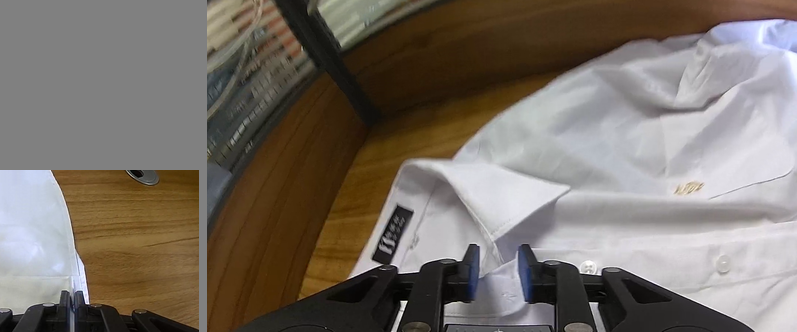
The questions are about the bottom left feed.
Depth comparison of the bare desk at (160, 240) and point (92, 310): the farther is the bare desk at (160, 240).
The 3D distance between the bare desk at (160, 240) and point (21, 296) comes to 16.9 centimetres.
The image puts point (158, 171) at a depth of 32.6 centimetres.
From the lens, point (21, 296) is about 15.8 centimetres away.
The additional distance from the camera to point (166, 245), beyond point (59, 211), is 3.2 centimetres.
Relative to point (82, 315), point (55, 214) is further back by 10.8 centimetres.
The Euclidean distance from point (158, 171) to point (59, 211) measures 20.6 centimetres.
